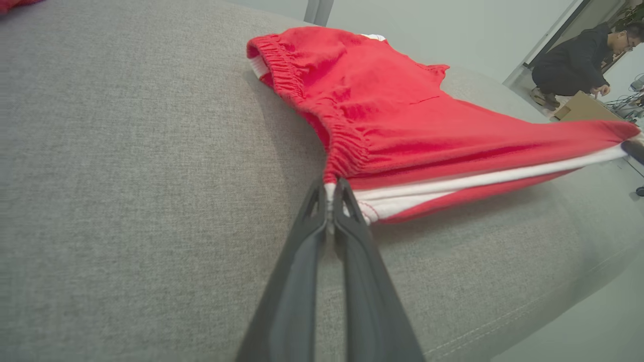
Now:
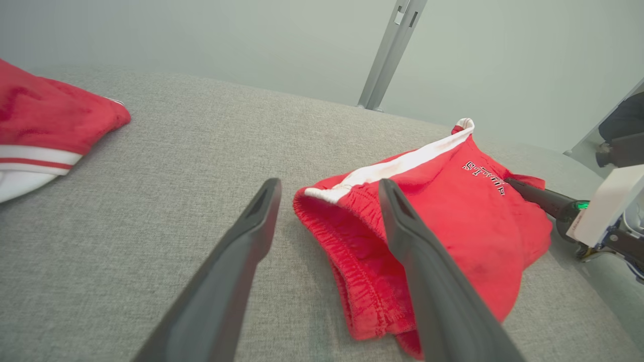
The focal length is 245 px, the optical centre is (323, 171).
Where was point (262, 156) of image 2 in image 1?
[186, 31]
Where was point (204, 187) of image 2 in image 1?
[126, 45]
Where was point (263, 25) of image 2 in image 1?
out of view
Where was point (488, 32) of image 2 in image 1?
out of view
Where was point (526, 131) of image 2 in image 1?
[461, 65]
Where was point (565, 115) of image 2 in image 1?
[495, 49]
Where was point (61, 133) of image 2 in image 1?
out of view
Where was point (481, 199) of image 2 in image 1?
[387, 70]
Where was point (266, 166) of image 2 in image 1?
[189, 37]
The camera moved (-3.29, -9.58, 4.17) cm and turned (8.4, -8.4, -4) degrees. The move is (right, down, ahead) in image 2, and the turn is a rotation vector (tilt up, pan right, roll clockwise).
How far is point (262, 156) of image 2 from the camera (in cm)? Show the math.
In image 1: (186, 31)
Lens distortion: small
With the camera's turn undone = (186, 31) rotated by (-8.4, 8.4, 4) degrees = (245, 75)
Disparity in y = 75 - 156 = -81 px
Pixels from centre = 75 - 171 = -96 px
Depth = (focal length * move down - pixels from centre * move ahead) / disparity = (245 * (-9.58) - (-96) * 4.17) / (-81) = (-2347.1 - (-400.32)) / (-81) = -1946.78 / (-81) = 24.0 cm
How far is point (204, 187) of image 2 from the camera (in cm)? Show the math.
In image 1: (126, 45)
Lens distortion: too large to triangulate
Estimated depth: about 19.0 cm
